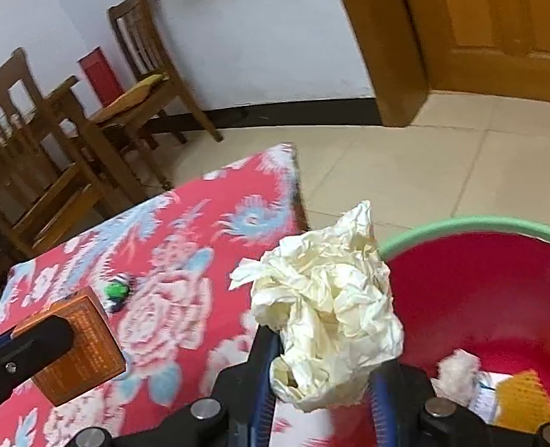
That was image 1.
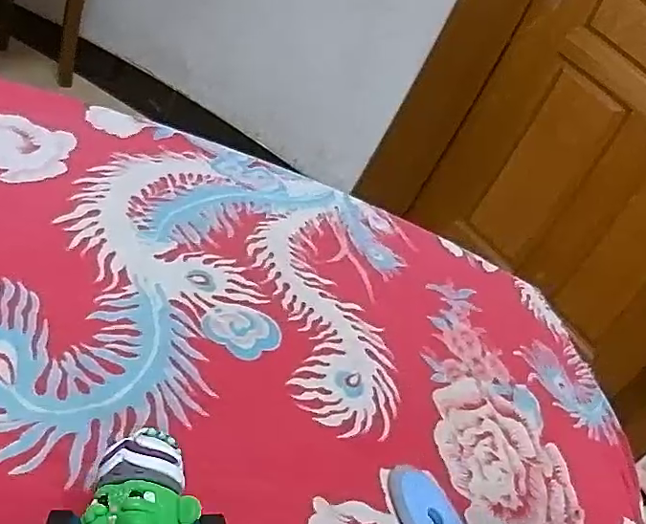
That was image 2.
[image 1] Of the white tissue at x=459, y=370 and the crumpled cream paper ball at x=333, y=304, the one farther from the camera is the white tissue.
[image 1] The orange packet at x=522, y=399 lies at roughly 33.7 cm from the camera.
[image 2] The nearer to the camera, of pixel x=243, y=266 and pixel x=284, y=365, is pixel x=284, y=365.
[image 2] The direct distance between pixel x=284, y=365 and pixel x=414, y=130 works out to 122.4 cm.
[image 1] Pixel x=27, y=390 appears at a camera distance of 35.5 cm.
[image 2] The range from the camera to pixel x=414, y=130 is 139.4 cm.
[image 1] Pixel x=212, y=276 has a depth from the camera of 34.8 cm.
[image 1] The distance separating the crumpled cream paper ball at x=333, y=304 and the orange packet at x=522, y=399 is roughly 38.4 cm.
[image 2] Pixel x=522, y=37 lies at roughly 143.7 cm from the camera.
